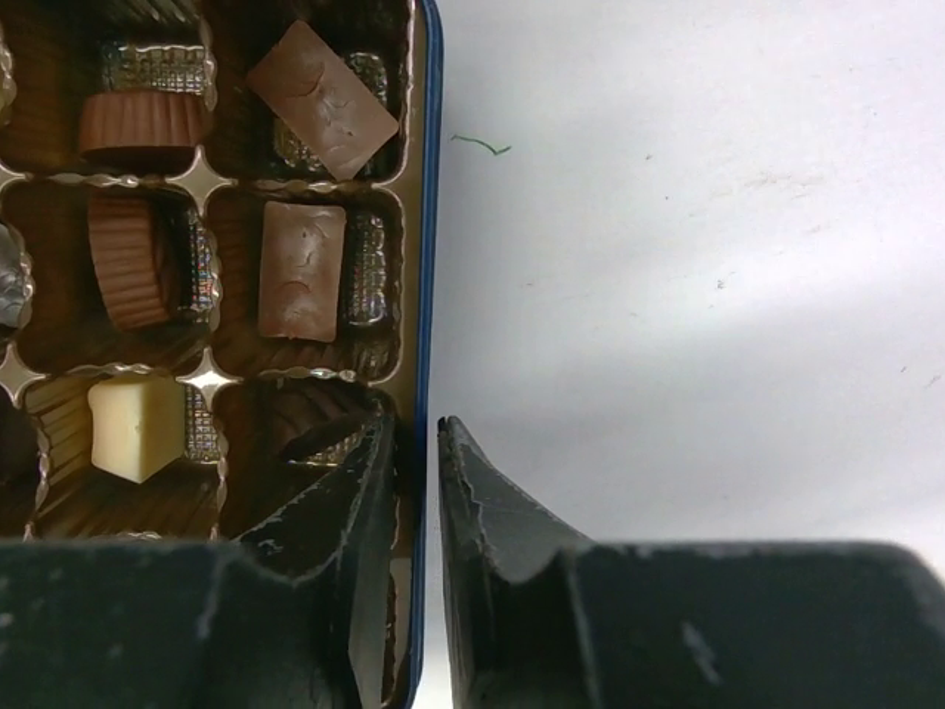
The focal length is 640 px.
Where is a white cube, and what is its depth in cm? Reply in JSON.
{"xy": [136, 402], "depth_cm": 16.5}
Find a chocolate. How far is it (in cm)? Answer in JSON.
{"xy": [306, 81], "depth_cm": 15.8}
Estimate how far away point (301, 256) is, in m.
0.165
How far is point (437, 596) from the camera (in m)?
0.210
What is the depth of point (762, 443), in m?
0.205
